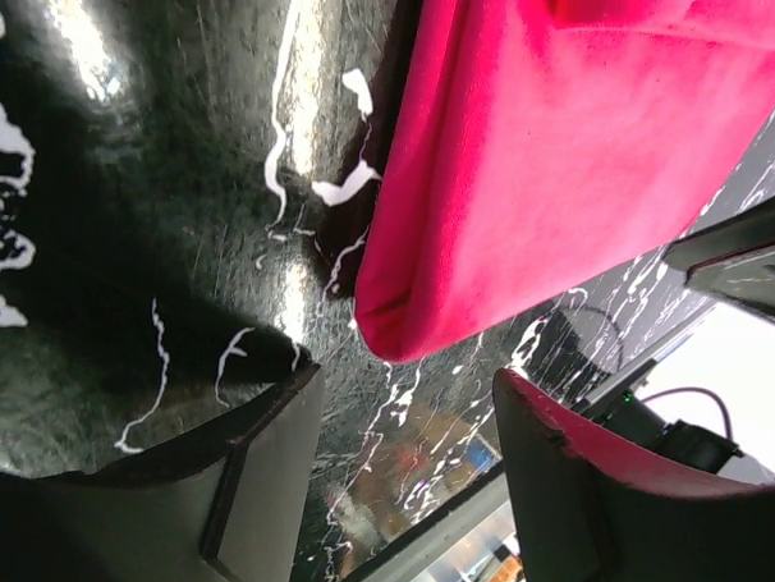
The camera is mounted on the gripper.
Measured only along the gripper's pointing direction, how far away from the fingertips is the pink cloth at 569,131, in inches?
~1.6 in.

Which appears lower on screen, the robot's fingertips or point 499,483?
Point 499,483.

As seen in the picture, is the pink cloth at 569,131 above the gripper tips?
Yes.

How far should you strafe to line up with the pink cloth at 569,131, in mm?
44 mm to the right.

